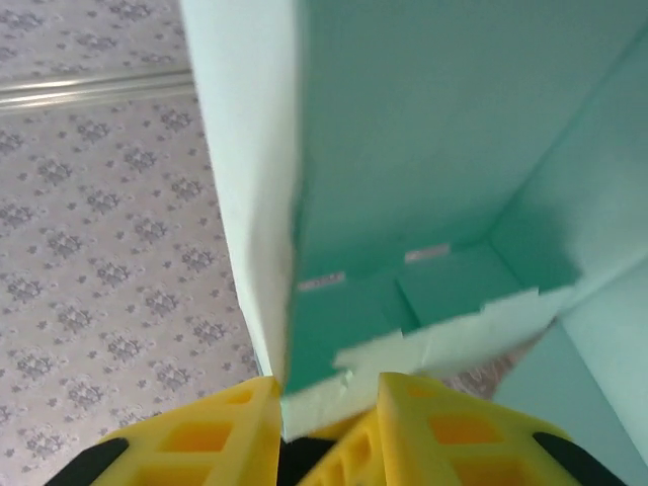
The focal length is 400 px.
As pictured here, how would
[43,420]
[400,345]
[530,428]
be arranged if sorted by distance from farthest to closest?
[43,420] → [400,345] → [530,428]

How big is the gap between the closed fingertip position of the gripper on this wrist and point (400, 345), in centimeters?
5.2

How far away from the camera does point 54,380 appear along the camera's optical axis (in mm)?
586

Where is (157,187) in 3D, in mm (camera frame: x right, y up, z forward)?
(-269, 89, 631)

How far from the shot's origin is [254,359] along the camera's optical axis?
0.620 m

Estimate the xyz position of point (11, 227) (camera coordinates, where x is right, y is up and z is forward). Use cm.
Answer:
(-48.1, 2.5, 60.0)

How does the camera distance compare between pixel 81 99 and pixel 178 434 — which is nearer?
pixel 178 434

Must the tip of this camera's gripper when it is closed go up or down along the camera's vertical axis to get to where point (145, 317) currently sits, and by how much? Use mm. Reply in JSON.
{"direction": "down", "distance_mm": 79}

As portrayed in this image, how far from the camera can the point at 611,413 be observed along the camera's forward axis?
13.8 cm

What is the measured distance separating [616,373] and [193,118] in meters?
0.653

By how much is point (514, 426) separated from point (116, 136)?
27.69 inches

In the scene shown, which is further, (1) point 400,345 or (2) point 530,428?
(1) point 400,345

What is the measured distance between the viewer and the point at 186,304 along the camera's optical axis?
2.027 feet

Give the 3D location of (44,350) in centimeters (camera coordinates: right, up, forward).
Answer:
(-42.3, -16.2, 58.9)

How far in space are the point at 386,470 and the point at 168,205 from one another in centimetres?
61.5

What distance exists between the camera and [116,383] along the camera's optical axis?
0.595 metres

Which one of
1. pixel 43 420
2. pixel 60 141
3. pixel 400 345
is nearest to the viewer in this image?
pixel 400 345

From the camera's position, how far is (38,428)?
1.895 feet

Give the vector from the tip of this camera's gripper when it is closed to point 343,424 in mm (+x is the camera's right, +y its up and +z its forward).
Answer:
(6, -36, 63)

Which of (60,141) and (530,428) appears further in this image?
(60,141)

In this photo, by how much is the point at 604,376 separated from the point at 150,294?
0.604 m

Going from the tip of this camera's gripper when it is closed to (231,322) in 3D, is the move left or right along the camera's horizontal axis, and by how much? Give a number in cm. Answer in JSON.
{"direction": "left", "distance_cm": 14.9}

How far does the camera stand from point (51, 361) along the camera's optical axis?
58.8 centimetres

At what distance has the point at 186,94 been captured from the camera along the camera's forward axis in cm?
65.0

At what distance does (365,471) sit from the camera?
0.118 meters

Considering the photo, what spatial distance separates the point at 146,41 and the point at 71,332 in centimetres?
44.5

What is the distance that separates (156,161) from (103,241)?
0.150m
